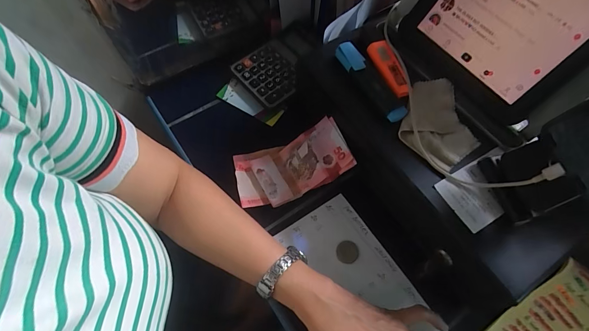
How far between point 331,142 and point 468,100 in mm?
157

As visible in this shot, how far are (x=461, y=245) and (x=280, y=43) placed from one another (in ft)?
1.21

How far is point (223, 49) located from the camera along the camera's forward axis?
484 millimetres

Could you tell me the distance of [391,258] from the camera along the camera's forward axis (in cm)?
35.8

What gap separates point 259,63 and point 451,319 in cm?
41.1

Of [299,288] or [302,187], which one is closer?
[299,288]

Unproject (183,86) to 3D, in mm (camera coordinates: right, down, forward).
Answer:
(-163, -116, 452)

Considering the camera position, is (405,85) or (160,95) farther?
(160,95)

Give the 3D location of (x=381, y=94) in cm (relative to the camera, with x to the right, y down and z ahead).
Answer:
(9.4, -7.7, 33.4)

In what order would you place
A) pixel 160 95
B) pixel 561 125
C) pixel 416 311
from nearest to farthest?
1. pixel 561 125
2. pixel 416 311
3. pixel 160 95

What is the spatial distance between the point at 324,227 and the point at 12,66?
0.31 m

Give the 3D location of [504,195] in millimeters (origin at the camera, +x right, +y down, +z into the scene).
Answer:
(197, 28, 290)

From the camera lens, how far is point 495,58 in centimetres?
31.9

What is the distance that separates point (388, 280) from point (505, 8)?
30.7 centimetres

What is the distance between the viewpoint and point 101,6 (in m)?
0.34

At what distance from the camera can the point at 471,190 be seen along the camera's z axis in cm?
29.7

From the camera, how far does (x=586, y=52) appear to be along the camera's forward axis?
0.912ft

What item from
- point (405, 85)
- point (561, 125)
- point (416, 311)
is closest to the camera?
point (561, 125)

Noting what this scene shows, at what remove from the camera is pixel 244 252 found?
307 millimetres

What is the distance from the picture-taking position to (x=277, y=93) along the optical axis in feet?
1.45

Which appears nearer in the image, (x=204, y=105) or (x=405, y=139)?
(x=405, y=139)

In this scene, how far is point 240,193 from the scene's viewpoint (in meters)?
0.37

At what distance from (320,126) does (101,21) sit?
27.6 centimetres
